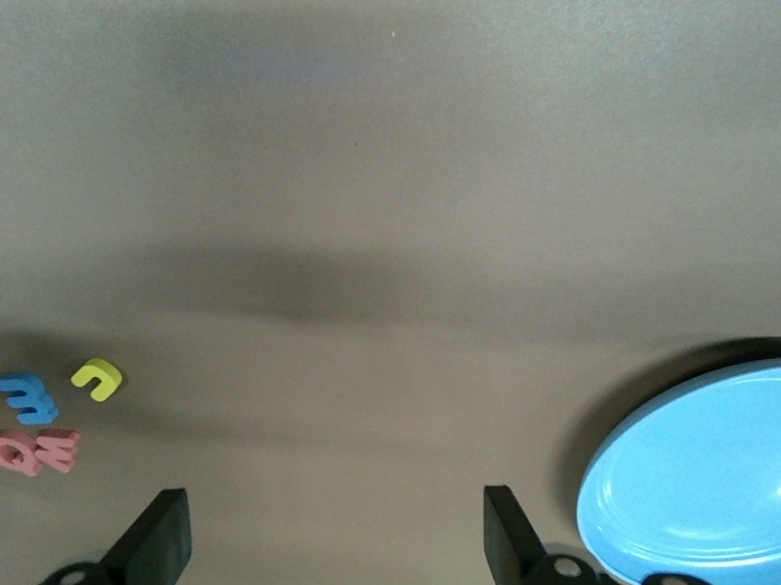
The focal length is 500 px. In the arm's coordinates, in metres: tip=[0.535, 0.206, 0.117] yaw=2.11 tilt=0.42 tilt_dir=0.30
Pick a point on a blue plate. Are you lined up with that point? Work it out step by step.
Blue plate: pixel (691, 479)
Spot straight below the gripper: (370, 311)
Gap right in the image ≈ 0.198 m
Gap up in the image ≈ -0.111 m
Image right, in the arm's axes = (cos(yaw), sin(yaw)) = (cos(2.11), sin(2.11)) = (-0.513, 0.858)
Image up, in the arm's axes = (-sin(yaw), cos(yaw)) = (-0.858, -0.513)
Move = gap right · image right + gap up · image up = 0.198 · (-0.513, 0.858) + (-0.111) · (-0.858, -0.513) = (-0.006, 0.227) m
Target = tip + move = (0.535, 0.206) + (-0.006, 0.227) = (0.529, 0.433) m
Distance to move = √((-0.006)² + 0.227²) = 0.227 m
Lined up (within 0.02 m)? 0.227 ≥ 0.02, so no
